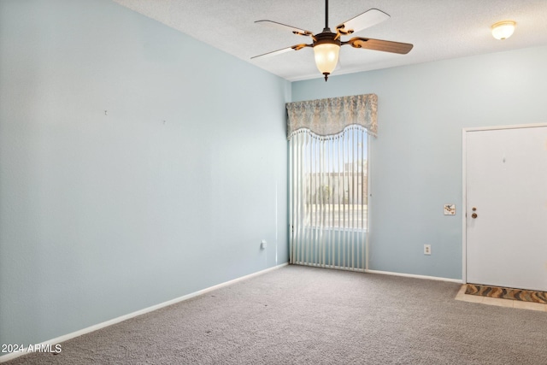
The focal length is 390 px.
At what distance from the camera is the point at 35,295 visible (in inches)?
108

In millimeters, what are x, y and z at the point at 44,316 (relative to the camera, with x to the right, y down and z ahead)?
(-1633, 959, 2812)

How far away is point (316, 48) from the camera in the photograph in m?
2.80

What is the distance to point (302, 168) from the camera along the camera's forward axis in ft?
18.6

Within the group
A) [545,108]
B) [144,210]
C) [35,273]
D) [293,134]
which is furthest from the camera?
[293,134]

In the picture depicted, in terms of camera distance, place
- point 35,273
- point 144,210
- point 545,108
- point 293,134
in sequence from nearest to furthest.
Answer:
point 35,273 → point 144,210 → point 545,108 → point 293,134

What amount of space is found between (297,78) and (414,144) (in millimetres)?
1898

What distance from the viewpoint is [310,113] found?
18.3ft

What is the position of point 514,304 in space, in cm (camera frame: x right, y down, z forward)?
(234, 119, 384)

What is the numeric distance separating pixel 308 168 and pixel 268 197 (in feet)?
2.46

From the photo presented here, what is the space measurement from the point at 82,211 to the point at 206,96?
1.85 metres

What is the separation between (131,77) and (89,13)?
22.7 inches

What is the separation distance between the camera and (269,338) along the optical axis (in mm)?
2969

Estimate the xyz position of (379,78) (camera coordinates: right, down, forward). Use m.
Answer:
(1.38, -1.37, 5.16)

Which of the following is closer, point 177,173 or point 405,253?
point 177,173

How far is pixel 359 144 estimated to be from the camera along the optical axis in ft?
17.1

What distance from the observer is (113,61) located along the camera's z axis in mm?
3297

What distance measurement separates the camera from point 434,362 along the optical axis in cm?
257

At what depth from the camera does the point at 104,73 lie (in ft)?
10.6

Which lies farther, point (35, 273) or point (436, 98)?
point (436, 98)

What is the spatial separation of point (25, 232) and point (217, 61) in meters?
2.65

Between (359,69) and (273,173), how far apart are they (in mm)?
1802

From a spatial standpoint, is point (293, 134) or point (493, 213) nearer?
point (493, 213)
